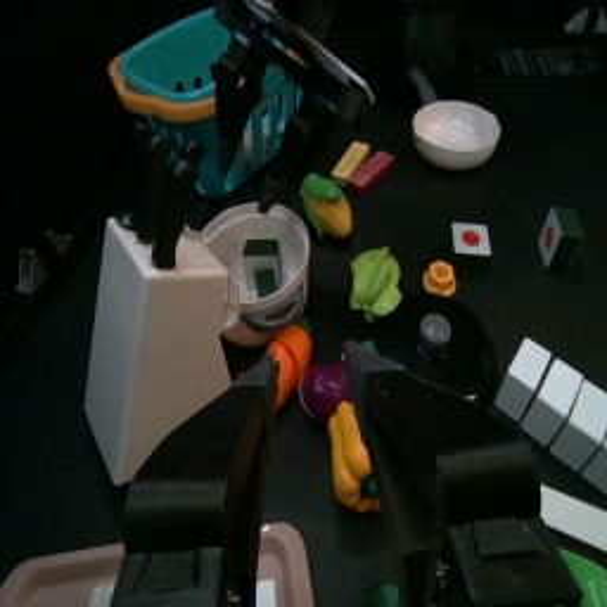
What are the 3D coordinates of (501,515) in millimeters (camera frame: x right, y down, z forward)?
(38, 31, 72)

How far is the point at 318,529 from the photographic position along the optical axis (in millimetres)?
290

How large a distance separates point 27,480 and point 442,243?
1.517 ft

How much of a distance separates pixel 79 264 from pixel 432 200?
18.45 inches

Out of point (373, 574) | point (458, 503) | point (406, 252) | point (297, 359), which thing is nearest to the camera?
point (458, 503)

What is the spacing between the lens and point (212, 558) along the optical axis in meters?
0.069

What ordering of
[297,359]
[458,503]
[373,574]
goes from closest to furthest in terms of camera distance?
[458,503] < [373,574] < [297,359]

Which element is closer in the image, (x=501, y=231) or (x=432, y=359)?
(x=432, y=359)

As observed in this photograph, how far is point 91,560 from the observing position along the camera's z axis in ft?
0.907

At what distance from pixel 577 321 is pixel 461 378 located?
0.498 ft

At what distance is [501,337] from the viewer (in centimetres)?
36.3

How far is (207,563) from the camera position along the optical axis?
68 millimetres

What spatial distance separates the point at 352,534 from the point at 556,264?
0.311m

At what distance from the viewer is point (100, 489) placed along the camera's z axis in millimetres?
323

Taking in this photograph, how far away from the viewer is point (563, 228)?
381 mm

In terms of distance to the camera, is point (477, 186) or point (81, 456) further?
point (477, 186)

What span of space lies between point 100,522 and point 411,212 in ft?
1.359

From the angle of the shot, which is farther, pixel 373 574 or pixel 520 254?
pixel 520 254

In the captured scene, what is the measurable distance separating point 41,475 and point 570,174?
665 mm

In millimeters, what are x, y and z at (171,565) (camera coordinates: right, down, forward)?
(-25, 36, 68)

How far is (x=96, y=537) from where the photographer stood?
30.1 centimetres

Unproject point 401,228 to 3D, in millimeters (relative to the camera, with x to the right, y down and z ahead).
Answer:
(119, -71, 457)

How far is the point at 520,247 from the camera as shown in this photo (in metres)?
0.428
